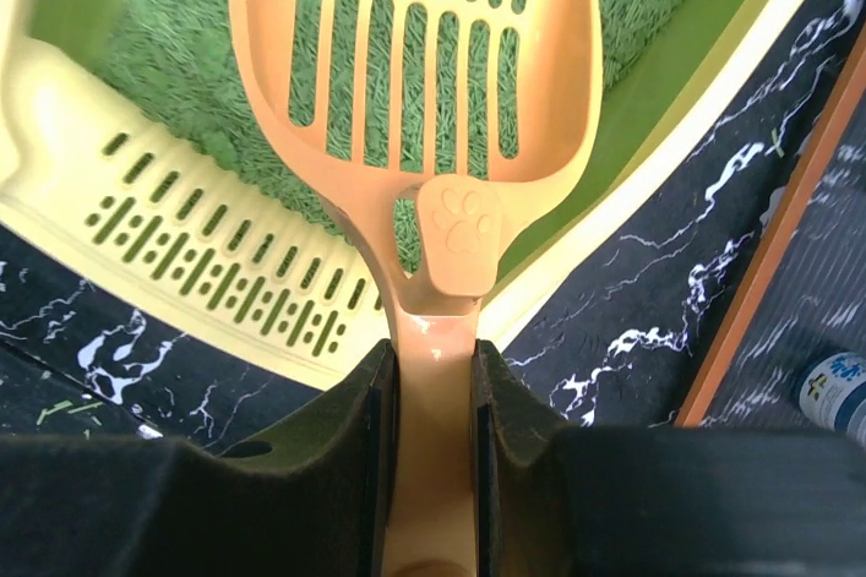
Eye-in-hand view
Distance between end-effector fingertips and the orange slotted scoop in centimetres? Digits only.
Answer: 4.8
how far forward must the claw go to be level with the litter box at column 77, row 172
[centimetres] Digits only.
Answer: 9.6
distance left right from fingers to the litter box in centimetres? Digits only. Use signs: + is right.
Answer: -15.0
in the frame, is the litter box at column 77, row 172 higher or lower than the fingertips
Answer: higher
